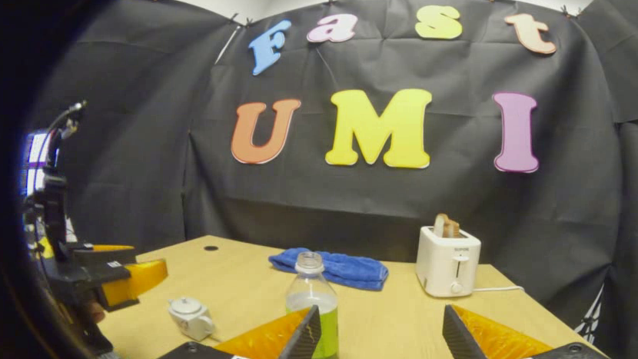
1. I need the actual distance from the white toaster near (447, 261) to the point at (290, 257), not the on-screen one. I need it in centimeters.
41.8
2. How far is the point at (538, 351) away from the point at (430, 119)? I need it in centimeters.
79.0
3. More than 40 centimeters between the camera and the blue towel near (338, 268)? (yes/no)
yes
